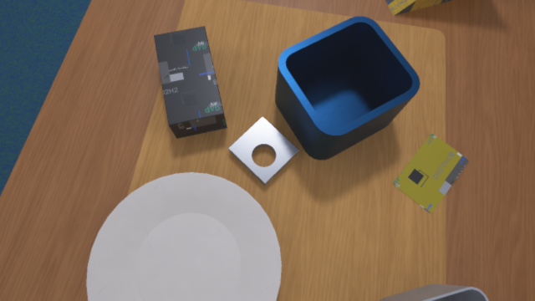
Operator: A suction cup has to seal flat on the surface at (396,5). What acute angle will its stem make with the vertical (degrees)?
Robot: 42 degrees
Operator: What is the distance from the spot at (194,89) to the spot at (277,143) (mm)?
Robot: 114 mm
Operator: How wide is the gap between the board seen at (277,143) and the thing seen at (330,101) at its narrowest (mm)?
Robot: 9 mm
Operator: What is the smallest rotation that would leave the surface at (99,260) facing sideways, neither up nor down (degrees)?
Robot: 67 degrees
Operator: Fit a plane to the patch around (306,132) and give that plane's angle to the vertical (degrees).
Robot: 0 degrees
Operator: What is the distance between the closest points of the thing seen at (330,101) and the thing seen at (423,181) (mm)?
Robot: 46 mm
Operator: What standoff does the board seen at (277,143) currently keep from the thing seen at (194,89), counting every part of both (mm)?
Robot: 23 mm
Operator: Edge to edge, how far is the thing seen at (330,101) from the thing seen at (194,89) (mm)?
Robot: 66 mm
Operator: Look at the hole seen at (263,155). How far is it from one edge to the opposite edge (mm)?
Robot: 29 mm
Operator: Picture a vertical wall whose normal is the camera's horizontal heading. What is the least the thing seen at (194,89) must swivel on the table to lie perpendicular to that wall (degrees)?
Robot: 17 degrees
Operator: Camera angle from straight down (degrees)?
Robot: 19 degrees
